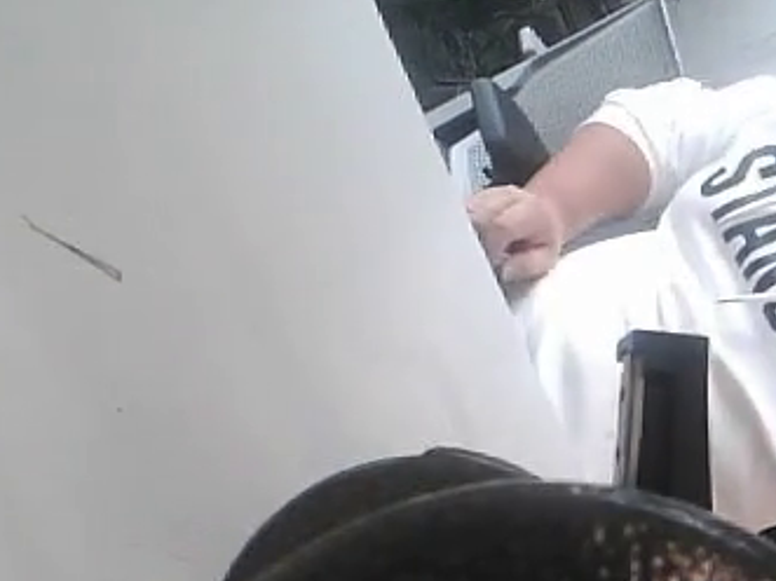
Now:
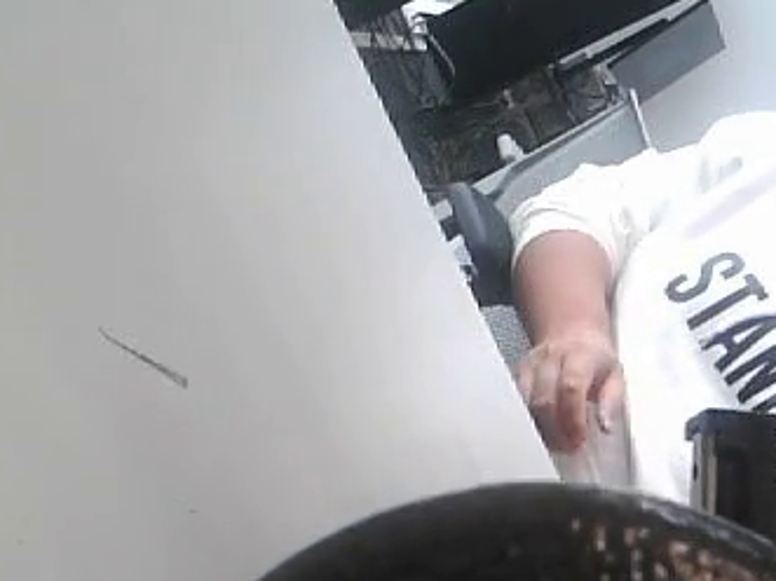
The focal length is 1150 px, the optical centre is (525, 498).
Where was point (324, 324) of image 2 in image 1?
[289, 223]
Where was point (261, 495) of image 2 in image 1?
[203, 399]
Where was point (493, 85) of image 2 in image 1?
out of view
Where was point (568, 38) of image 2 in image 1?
out of view
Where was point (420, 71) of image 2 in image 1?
out of view
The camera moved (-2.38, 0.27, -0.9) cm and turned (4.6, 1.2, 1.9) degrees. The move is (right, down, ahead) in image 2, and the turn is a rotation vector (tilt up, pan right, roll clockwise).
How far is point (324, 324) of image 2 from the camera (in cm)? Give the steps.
Match in image 1: (289, 223)
Lens distortion: small
Corrected for the turn = (289, 223) rotated by (-4.6, -1.2, -1.9) degrees = (260, 326)
Shift in x = 260 - 324 = -64 px
Pixels from centre = 260 - 525 = -265 px
Depth = (focal length * move right - pixels from centre * move ahead) / shift = (1150 * (-2.38) - (-265) * (-0.9)) / (-64) = (-2737 - 238.5) / (-64) = -2975.5 / (-64) = 46.5 cm
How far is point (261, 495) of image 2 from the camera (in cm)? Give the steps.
Match in image 1: (203, 399)
Lens distortion: small
Corrected for the turn = (203, 399) rotated by (-4.6, -1.2, -1.9) degrees = (176, 502)
Shift in x = 176 - 261 = -85 px
Pixels from centre = 176 - 525 = -349 px
Depth = (focal length * move right - pixels from centre * move ahead) / shift = (1150 * (-2.38) - (-349) * (-0.9)) / (-85) = (-2737 - 314.1) / (-85) = -3051.1 / (-85) = 35.9 cm
